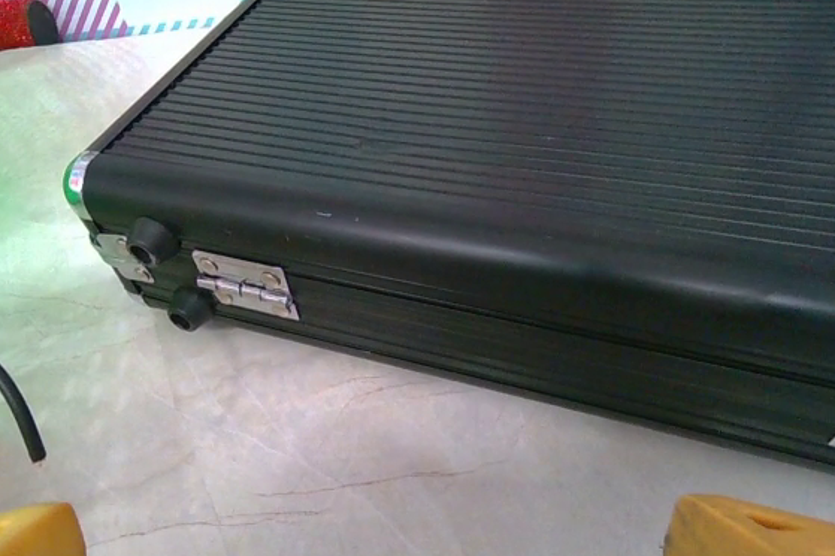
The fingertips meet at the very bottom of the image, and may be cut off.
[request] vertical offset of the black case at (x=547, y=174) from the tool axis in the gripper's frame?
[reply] Up 3.8 cm
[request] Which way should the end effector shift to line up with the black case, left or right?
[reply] Right
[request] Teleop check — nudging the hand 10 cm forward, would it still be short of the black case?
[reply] No
